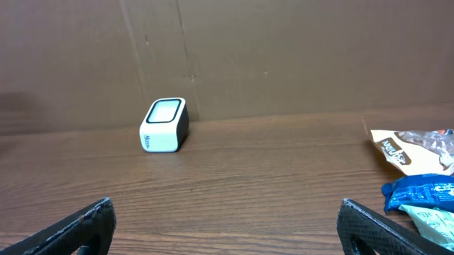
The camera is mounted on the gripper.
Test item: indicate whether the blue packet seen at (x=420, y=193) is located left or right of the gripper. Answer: right
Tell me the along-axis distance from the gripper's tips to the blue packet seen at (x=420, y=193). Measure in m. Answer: 0.148
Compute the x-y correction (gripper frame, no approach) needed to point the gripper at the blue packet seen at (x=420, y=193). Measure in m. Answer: 0.237 right and 0.118 down
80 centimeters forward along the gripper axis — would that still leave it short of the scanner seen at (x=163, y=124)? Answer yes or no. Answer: No.
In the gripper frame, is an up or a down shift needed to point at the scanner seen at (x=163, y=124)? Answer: down
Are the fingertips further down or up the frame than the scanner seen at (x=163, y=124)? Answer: Down.
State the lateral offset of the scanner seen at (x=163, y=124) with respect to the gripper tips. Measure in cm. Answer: 13.8 left
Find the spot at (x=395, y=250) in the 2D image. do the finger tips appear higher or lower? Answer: Higher.
